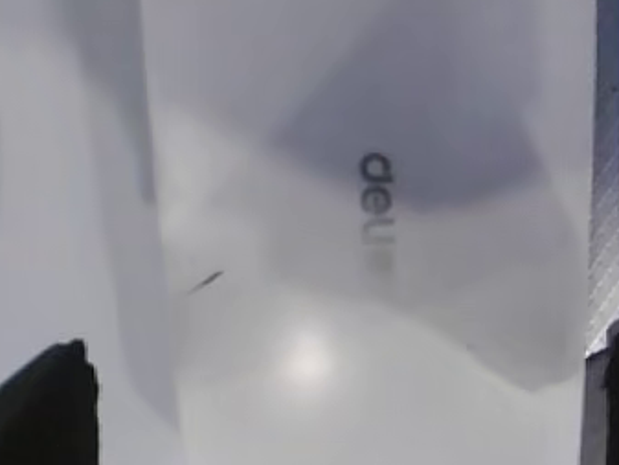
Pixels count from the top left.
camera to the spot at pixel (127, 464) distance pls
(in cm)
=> ~17.6 cm
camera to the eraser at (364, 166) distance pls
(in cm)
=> ~12.3 cm
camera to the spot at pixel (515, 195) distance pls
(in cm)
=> ~12.5 cm
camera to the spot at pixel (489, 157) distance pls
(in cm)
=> ~12.3 cm
